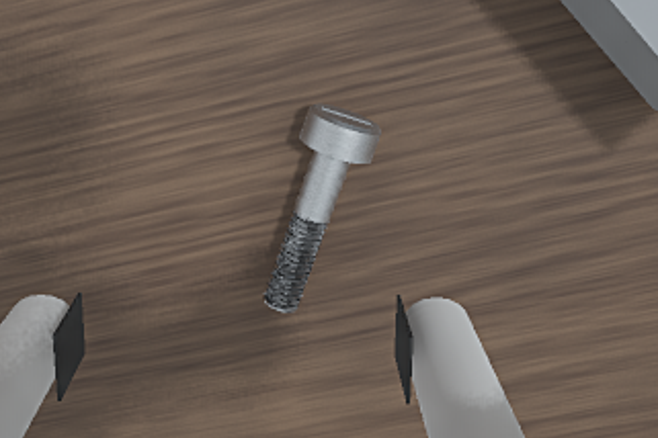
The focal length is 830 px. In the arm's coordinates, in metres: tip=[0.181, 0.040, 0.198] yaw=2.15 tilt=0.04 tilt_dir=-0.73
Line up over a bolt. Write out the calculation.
Bolt: at (318, 195)
Where the gripper would land: (272, 172)
Offset right in the image: about 0.014 m
Offset up in the image: about -0.002 m
Image right, in the arm's axes = (cos(yaw), sin(yaw)) = (cos(2.15), sin(2.15)) = (-0.547, 0.837)
Image up, in the arm's axes = (-sin(yaw), cos(yaw)) = (-0.837, -0.547)
Move = offset right * image right + offset up * image up = 0.014 * (-0.547, 0.837) + (-0.002) * (-0.837, -0.547) = (-0.006, 0.013) m
New position = tip + move = (0.181, 0.040) + (-0.006, 0.013) = (0.175, 0.053) m
Distance to move = sqrt((-0.006)^2 + 0.013^2) = 0.014 m
Lined up already (within 0.02 m)? 0.014 < 0.02, so yes
